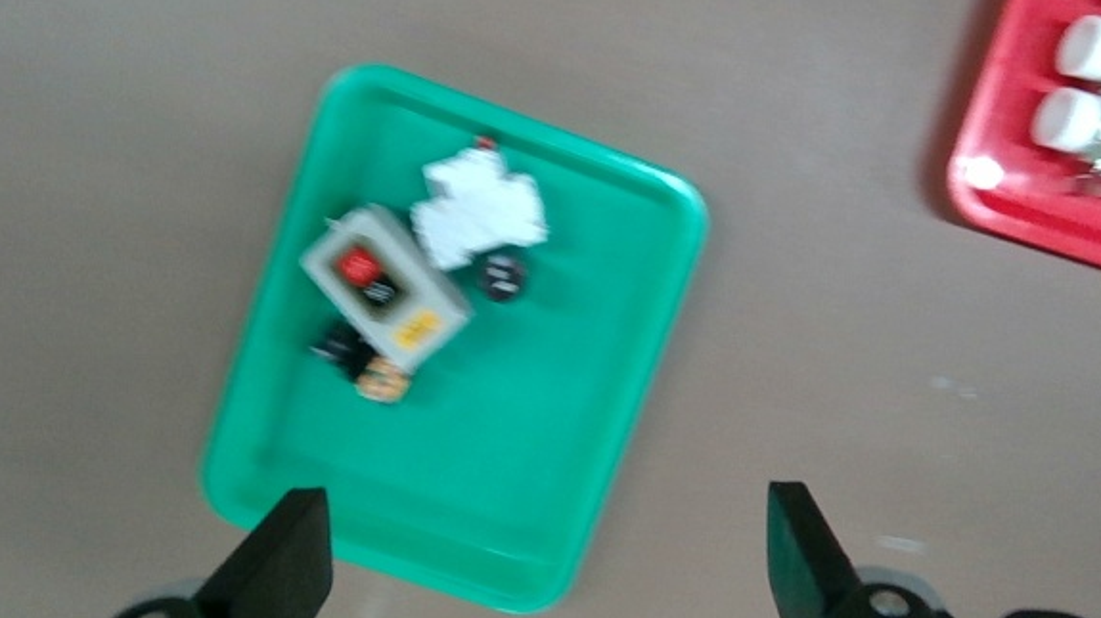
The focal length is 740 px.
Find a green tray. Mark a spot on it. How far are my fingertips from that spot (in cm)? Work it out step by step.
Where the fingertips would meet: pixel (553, 499), depth ~ 16.4 cm
Green tray: pixel (468, 488), depth ~ 53.5 cm
Forward = object depth - fingertip depth = 53.5 - 16.4 = 37.1 cm
Right of the fingertips ~ -8.5 cm
Down from the fingertips ~ 13.3 cm
Total distance = sqrt(forward**2 + right**2 + down**2) = sqrt(37.1**2 + (-8.5)**2 + 13.3**2) = 40.3 cm
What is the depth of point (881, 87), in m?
0.514
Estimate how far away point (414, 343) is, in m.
0.472
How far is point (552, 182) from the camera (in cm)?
51.0
